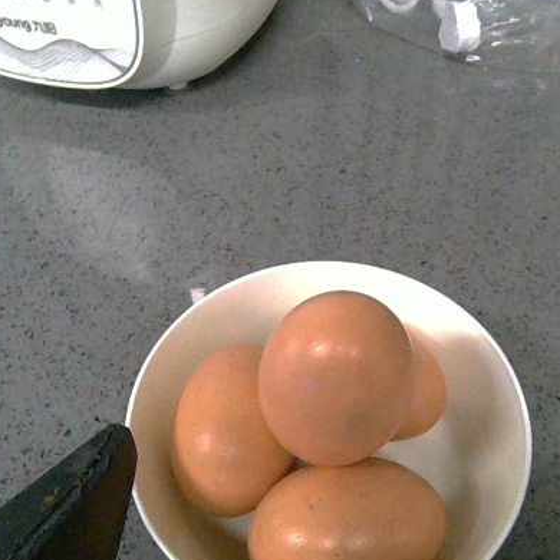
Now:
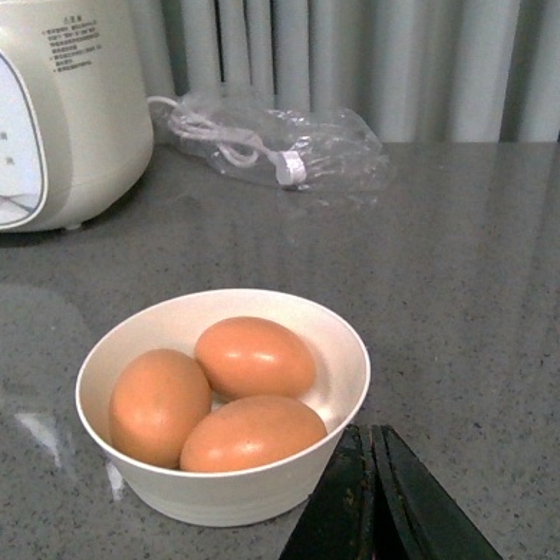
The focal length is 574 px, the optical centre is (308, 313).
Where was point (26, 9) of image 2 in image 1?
out of view
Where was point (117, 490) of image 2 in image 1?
hidden
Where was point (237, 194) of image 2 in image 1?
[384, 57]
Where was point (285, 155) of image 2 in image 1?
[456, 9]
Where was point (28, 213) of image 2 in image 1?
[120, 73]
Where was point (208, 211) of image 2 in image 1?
[344, 81]
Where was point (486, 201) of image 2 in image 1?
out of view
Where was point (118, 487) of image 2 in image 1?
hidden
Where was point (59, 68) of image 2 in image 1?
out of view
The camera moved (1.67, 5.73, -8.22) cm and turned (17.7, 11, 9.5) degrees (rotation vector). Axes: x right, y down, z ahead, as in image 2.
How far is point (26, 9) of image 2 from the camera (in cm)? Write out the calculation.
Match in image 1: out of view, so can't triangulate
Depth by eye ~ 34.4 cm
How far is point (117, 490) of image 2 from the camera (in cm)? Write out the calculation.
Match in image 1: hidden, so can't triangulate
Depth by eye ~ 23.6 cm
